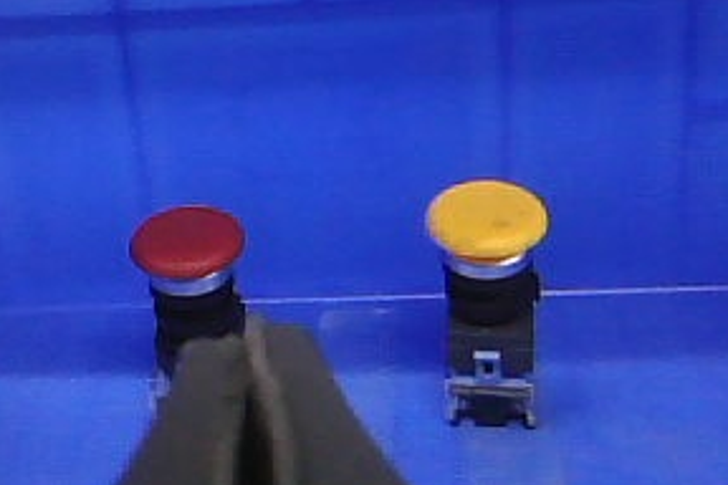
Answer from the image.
The yellow button located at column 481, row 218 stays put; if you carried the red button located at column 190, row 241 there, would you move it right or left across the image? Answer: right
Is the yellow button located at column 481, row 218 wider than what fits between fingers that open to 0.02 metres? (Y/N) Answer: Y
is the red button located at column 190, row 241 too wide for a gripper opening of 0.02 metres? (Y/N) Answer: Y
